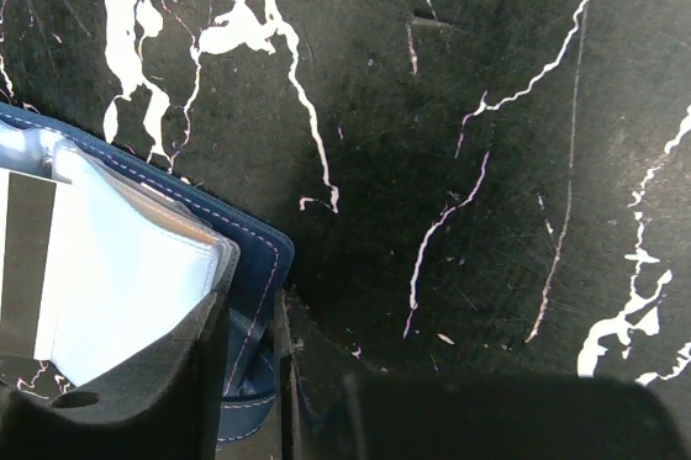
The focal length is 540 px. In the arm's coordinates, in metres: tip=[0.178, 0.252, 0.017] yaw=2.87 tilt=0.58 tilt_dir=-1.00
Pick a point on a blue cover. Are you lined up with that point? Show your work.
Blue cover: at (265, 246)
Where the gripper would land: (252, 296)
Gap right in the image ≈ 0.004 m
Gap up in the image ≈ 0.018 m
Image right, in the arm's axes = (cos(yaw), sin(yaw)) = (cos(2.87), sin(2.87)) = (-0.963, 0.268)
Image up, in the arm's axes = (-sin(yaw), cos(yaw)) = (-0.268, -0.963)
Move = gap right × image right + gap up × image up = 0.004 × (-0.963, 0.268) + 0.018 × (-0.268, -0.963) = (-0.009, -0.016) m
Target = tip + move = (0.178, 0.252) + (-0.009, -0.016) = (0.169, 0.236) m
Distance to move = √((-0.009)² + (-0.016)²) = 0.018 m
Lined up (within 0.02 m)? 0.018 < 0.02, so yes
